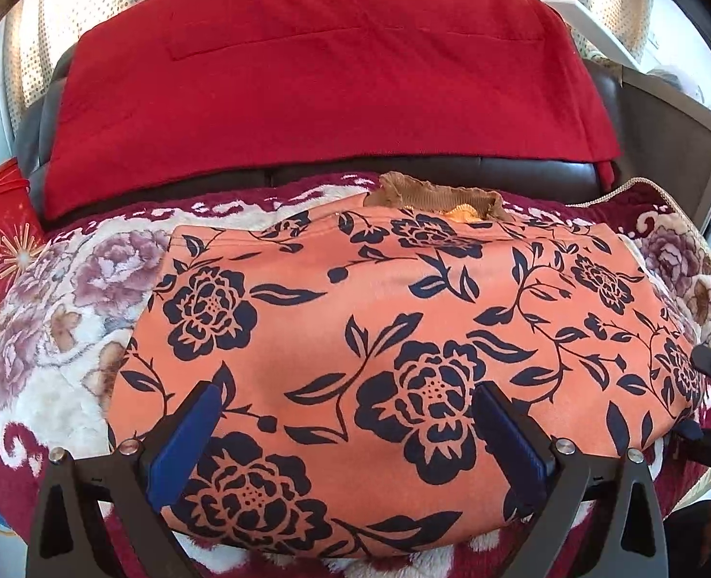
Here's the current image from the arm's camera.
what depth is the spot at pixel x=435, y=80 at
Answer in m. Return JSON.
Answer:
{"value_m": 0.380}
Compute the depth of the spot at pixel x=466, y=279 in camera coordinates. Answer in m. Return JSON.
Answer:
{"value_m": 0.182}
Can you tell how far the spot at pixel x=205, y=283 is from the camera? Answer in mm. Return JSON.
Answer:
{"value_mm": 192}
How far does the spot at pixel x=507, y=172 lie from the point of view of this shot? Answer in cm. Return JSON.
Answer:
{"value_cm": 43.0}
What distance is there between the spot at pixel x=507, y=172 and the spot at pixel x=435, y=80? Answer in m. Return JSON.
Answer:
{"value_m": 0.196}
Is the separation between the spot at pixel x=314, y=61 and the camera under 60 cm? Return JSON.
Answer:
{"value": true}
